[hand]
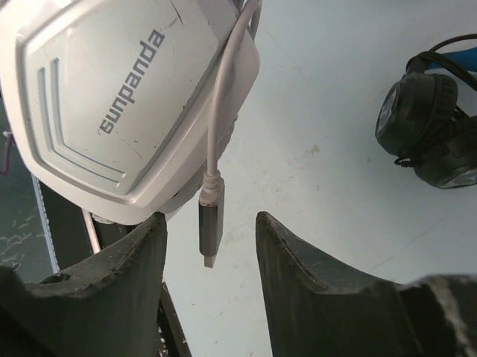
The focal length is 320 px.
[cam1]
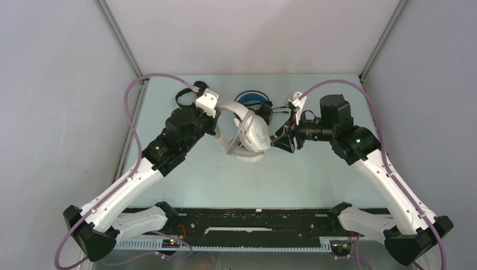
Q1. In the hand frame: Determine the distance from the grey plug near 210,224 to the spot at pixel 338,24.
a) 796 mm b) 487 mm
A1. b

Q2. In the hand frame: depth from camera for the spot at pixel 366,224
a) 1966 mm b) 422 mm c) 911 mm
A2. b

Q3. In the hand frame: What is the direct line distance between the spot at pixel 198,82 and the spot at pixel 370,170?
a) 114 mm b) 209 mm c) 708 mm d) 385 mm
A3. d

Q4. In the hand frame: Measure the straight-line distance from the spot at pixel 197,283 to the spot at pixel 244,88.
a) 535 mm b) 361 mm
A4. b

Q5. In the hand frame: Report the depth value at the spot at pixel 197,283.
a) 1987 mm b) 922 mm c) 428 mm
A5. c

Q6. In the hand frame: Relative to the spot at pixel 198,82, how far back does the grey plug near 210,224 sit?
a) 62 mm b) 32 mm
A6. b

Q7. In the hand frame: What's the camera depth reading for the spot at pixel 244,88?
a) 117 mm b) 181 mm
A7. a

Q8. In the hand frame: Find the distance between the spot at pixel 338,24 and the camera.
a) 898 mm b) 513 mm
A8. b

